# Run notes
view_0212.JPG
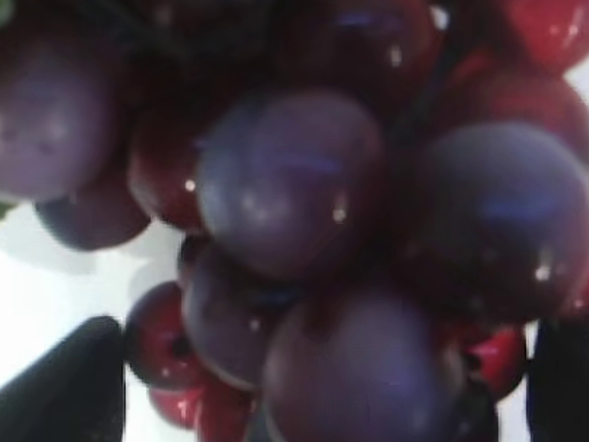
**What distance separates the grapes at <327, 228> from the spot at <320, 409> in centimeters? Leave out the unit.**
1.6

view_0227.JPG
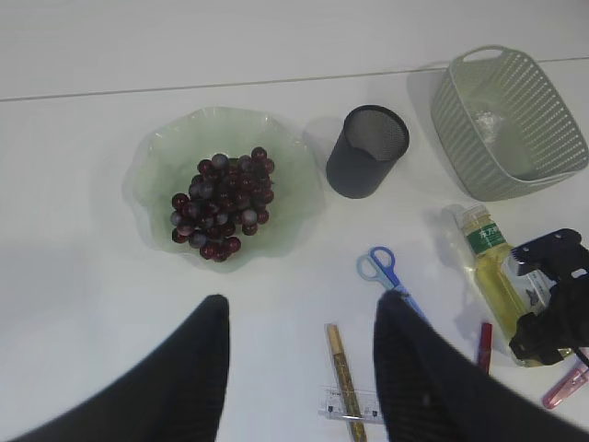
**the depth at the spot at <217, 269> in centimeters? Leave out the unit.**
55.1

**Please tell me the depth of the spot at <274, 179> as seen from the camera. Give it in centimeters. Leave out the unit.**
60.5

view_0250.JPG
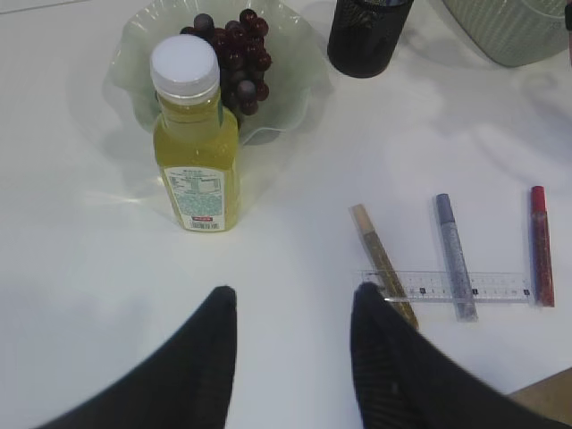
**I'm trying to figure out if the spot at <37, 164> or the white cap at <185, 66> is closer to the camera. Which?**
white cap at <185, 66>

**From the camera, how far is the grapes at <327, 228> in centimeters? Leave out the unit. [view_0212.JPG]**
6.8

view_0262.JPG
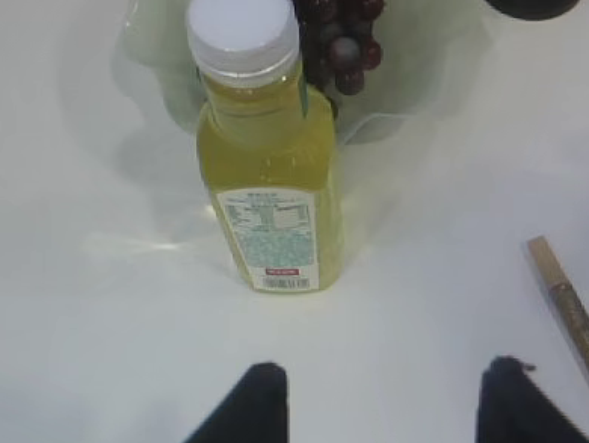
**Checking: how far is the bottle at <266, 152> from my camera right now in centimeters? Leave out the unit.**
31.6

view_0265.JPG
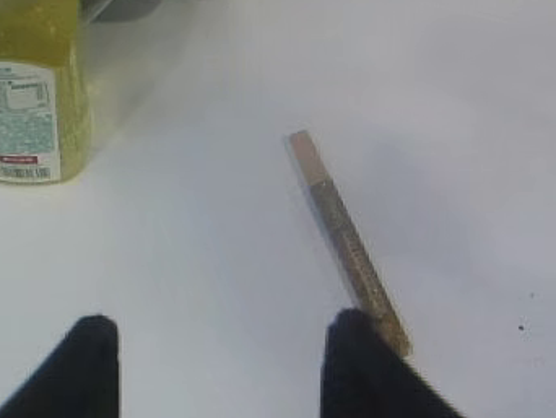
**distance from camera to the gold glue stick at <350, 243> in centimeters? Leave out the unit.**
42.2

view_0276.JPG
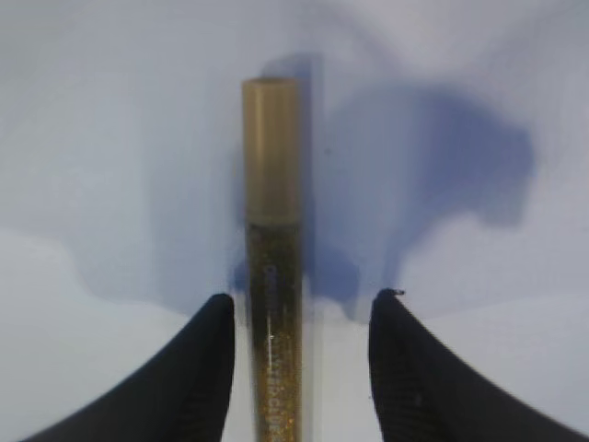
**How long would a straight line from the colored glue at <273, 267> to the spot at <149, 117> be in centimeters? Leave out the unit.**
4.6

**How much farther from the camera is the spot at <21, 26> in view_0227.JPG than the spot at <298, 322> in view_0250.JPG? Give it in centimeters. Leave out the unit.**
25.9

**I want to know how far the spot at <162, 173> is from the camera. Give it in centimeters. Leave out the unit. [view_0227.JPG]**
55.6

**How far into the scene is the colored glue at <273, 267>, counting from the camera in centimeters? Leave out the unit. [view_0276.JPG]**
11.1

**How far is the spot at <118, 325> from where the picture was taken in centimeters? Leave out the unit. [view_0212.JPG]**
11.8

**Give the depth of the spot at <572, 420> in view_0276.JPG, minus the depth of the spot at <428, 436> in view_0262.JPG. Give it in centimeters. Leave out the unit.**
-24.8

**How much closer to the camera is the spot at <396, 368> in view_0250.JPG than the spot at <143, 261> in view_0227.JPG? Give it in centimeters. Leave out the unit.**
46.3

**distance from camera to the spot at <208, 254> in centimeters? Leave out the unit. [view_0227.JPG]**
49.6

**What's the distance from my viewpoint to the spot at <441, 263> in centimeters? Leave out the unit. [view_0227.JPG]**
60.8

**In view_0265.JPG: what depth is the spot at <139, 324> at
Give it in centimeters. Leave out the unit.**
39.8

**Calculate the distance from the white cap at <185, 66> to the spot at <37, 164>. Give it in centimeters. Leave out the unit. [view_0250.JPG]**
27.3

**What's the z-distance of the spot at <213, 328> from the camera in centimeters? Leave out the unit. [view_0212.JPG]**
8.0

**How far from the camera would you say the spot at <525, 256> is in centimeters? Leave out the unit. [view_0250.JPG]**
44.6

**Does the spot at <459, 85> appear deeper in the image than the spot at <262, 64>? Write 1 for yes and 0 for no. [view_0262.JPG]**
1

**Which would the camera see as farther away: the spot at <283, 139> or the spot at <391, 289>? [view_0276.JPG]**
spot at <391, 289>

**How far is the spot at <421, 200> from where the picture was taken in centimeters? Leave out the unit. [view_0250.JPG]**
46.5

